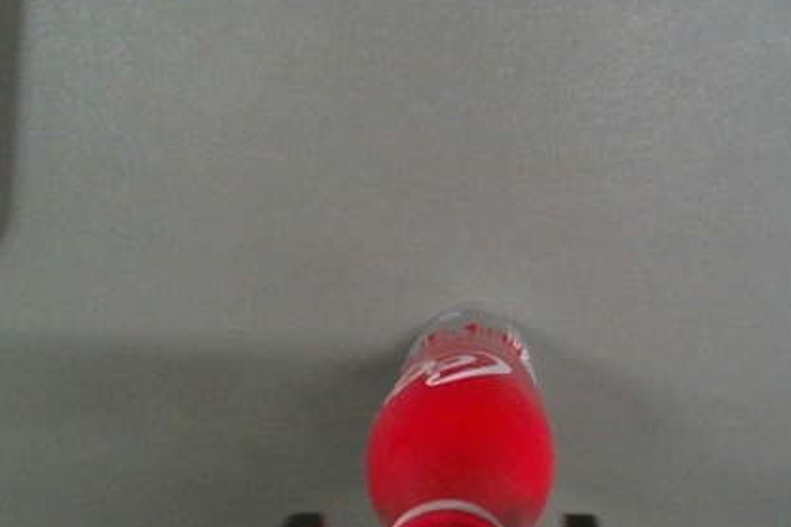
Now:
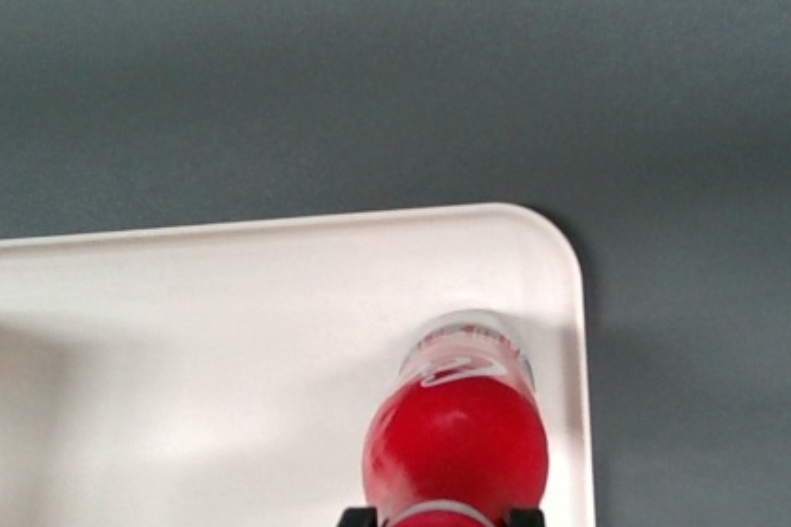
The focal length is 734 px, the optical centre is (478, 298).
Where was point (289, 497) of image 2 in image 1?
out of view
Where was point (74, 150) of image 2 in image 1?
out of view
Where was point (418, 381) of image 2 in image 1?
moved
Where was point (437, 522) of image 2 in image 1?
moved
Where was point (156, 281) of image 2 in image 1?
out of view
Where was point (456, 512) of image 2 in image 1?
moved
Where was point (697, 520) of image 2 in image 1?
out of view
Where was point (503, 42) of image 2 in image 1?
out of view
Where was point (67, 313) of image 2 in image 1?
out of view
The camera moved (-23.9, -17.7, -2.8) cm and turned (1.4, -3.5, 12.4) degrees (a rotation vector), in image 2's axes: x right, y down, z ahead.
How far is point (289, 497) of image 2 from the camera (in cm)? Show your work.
In image 1: out of view, so can't triangulate
Depth ≈ 32.0 cm
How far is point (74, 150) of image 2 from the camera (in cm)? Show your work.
In image 1: out of view, so can't triangulate
Depth ≈ 30.8 cm
